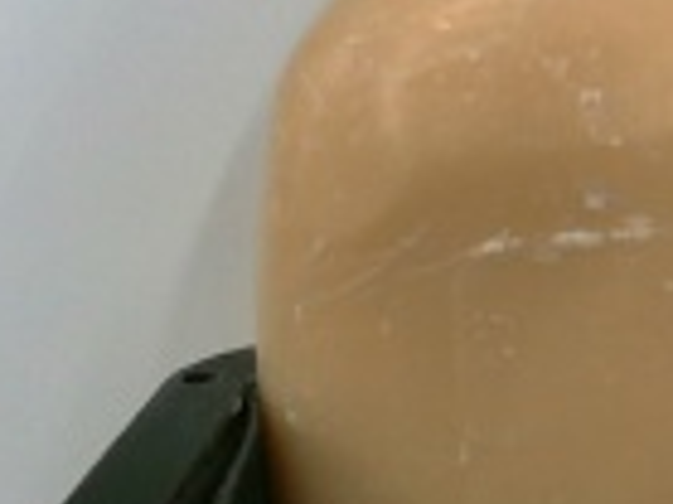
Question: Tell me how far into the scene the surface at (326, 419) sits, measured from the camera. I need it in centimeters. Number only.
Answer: 8.3

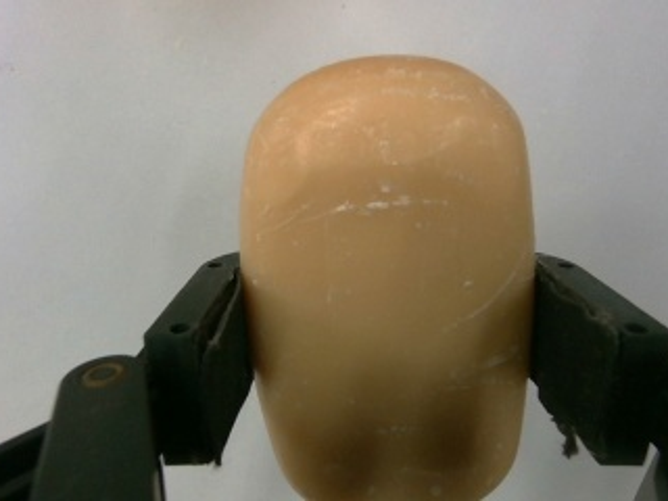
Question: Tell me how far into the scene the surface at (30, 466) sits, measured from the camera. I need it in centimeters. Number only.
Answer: 6.5

